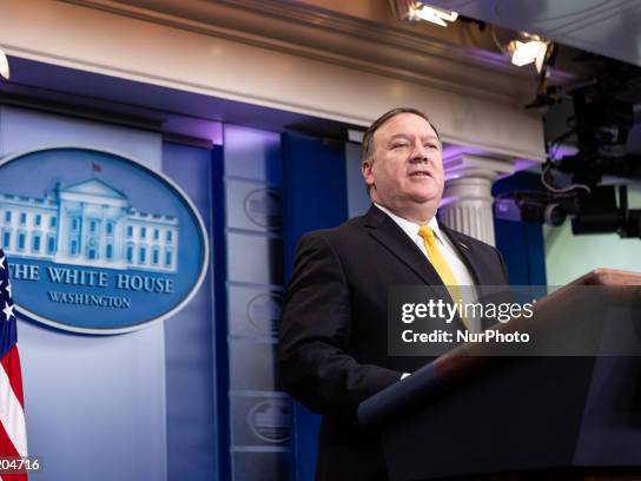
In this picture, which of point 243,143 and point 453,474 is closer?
point 453,474

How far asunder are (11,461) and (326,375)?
2.10 m

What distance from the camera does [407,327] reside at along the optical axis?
146 centimetres

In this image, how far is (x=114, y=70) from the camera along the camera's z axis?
166 inches

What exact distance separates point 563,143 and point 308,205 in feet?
6.36

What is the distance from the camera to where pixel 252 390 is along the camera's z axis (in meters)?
4.62

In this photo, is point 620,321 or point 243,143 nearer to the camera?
point 620,321

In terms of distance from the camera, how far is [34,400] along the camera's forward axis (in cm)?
408

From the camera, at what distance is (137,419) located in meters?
4.34

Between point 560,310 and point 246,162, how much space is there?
3957 mm

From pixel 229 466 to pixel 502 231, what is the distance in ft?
7.43

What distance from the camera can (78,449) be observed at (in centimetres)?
416

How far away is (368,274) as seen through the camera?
1.89m

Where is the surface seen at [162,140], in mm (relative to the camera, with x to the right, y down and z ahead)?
(-717, -450, 4736)

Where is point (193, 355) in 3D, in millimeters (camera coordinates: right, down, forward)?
(-560, 508, 4626)

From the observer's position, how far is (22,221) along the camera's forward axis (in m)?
4.18

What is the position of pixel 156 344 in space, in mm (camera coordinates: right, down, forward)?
(-700, 444, 4459)

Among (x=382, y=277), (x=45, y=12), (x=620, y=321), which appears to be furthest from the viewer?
(x=45, y=12)

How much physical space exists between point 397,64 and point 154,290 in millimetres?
1609

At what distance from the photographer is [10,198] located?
4.16m

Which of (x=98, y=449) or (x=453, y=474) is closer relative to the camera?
(x=453, y=474)

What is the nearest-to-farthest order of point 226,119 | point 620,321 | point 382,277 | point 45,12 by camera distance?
point 620,321 < point 382,277 < point 45,12 < point 226,119

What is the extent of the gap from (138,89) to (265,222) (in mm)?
905
